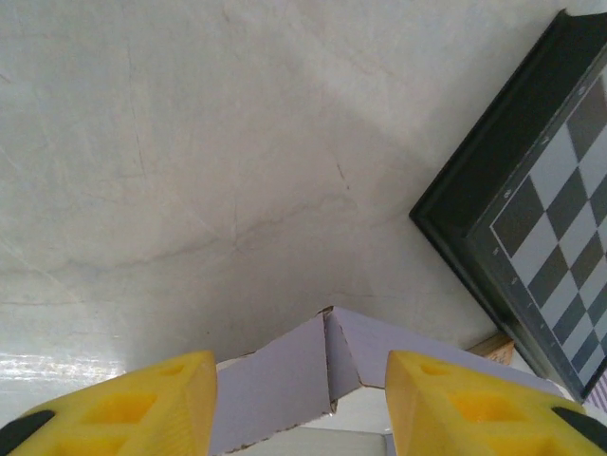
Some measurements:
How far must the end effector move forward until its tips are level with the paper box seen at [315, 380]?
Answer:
1.2 cm
